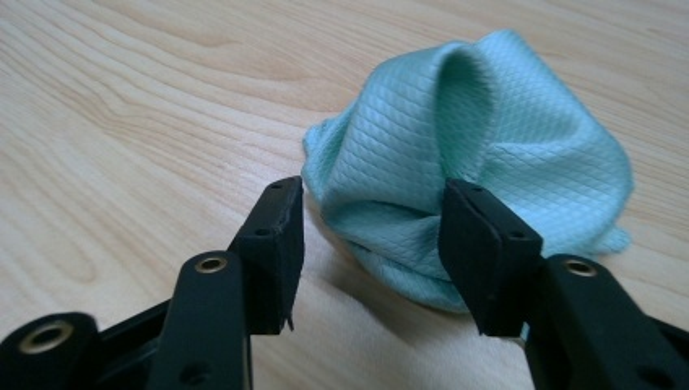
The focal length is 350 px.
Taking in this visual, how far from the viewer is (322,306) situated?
12.2 centimetres

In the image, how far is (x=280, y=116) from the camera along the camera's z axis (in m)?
0.17

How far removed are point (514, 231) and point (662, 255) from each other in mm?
117

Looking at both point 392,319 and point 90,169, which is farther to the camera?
point 90,169

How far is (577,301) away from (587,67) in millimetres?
198

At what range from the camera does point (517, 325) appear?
0.07 metres

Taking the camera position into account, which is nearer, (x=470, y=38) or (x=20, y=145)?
(x=20, y=145)

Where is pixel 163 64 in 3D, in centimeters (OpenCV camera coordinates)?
(-9.5, -6.9, 18.4)

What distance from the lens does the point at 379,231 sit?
0.328 feet

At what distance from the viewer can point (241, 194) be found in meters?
0.14

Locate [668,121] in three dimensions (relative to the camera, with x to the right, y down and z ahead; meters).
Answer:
(0.167, -0.038, 0.180)

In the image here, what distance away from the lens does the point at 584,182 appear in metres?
0.10

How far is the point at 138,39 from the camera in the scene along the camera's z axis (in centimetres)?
19.4

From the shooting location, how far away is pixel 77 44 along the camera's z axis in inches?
7.47

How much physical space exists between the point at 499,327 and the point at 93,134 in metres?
0.18

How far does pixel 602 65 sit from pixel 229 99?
0.686 ft

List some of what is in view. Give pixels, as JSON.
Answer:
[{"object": "cloth", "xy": [478, 155]}]

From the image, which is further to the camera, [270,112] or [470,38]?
[470,38]
